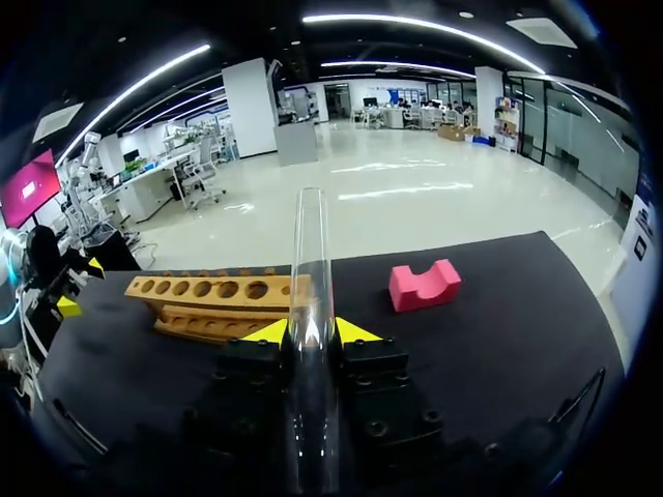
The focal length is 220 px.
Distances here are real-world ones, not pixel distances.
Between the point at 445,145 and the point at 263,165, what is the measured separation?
4036 millimetres

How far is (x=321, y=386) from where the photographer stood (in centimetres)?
8.7

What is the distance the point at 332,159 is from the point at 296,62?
314.8cm

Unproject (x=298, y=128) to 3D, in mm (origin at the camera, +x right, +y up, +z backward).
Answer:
(-322, 1875, -3308)

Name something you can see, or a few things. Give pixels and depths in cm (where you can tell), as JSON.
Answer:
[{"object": "pink block", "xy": [425, 285], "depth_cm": 23.5}, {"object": "test tube", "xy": [310, 238]}]

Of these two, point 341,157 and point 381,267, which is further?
point 341,157

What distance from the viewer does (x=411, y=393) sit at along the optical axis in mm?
61

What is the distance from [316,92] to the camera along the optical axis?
5.288 metres

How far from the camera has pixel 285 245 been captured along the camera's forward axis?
1.754 metres

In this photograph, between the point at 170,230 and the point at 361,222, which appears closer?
the point at 361,222

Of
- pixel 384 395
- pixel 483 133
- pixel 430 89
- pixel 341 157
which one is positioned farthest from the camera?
pixel 430 89

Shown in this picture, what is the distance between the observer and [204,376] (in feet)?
0.613

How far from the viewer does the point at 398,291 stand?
22.8 centimetres

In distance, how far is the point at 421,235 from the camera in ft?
5.467

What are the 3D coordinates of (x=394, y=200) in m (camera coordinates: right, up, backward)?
(0.806, 0.435, -2.207)

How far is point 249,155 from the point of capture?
182.90 inches

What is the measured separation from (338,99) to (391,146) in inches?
112.33

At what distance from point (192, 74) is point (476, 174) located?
5899 mm
